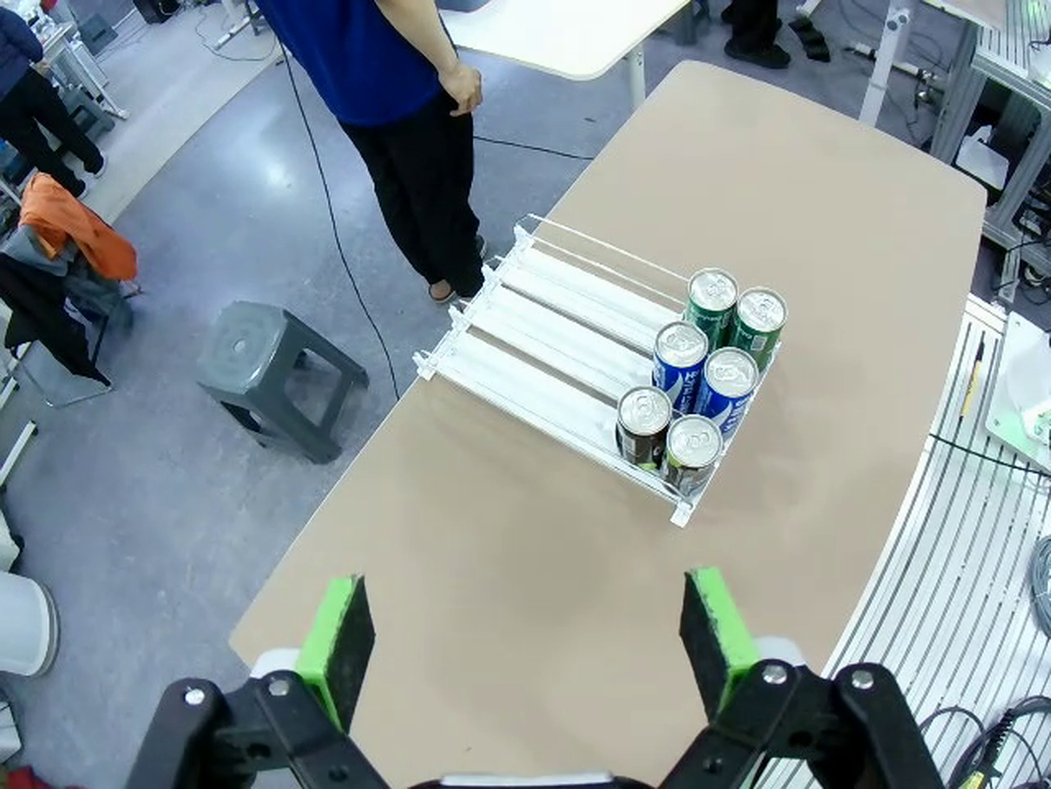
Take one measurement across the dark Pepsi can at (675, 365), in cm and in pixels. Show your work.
True size ~ 4.8 cm
Endpoints: (653, 360), (701, 371)
Apparent size = sqrt((701 - 653)**2 + (371 - 360)**2) = 49 px
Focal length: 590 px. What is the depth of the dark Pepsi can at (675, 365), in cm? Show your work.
Distance = focal length * true size / apparent size = 590 * 4.8 / 49 = 57.8 cm
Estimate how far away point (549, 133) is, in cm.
215.5
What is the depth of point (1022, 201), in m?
1.308
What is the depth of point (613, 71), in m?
2.276
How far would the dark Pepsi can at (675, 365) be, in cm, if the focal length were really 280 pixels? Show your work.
Distance = focal length * true size / apparent size = 280 * 4.8 / 49 = 27.4 cm
